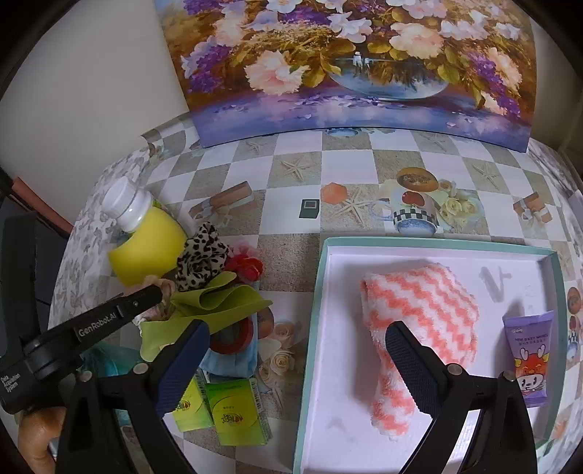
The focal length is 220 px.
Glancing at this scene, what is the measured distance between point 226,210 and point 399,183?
8.23 inches

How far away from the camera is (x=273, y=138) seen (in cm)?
30.3

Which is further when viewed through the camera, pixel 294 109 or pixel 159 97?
pixel 159 97

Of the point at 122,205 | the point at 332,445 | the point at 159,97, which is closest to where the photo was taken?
the point at 332,445

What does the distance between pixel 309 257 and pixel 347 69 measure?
0.826ft

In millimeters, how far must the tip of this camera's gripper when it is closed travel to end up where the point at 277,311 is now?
78

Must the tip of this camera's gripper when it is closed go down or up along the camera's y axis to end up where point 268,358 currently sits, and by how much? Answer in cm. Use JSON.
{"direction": "down", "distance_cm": 5.6}

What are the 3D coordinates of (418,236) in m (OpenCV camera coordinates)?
(0.124, -0.021, 0.200)

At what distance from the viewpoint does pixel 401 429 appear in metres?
0.112

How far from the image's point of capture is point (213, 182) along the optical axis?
0.960ft

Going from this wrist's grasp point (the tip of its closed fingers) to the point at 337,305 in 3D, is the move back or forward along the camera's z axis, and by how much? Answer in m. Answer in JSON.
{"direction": "forward", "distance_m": 0.061}

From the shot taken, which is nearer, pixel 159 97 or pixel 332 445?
pixel 332 445

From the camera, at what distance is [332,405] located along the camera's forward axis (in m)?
0.157

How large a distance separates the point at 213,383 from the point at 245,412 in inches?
1.51

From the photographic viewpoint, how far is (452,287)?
0.509ft

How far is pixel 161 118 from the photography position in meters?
0.377

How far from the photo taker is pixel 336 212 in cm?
23.0

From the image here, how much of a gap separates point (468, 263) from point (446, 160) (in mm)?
147

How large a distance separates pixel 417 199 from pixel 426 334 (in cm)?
15.2

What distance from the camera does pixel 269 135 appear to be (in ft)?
1.013

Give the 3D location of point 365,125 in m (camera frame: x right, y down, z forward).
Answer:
(0.101, -0.190, 0.271)

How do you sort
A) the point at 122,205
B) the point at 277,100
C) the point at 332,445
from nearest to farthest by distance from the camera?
the point at 332,445, the point at 122,205, the point at 277,100

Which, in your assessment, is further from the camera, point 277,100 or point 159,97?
point 159,97

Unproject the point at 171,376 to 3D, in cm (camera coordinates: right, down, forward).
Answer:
(-4.6, 4.5, 6.5)

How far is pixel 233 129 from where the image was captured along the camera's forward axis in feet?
1.000

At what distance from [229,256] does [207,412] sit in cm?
15.1

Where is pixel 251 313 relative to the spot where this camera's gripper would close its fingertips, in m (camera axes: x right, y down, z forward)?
(-0.035, 0.007, 0.038)
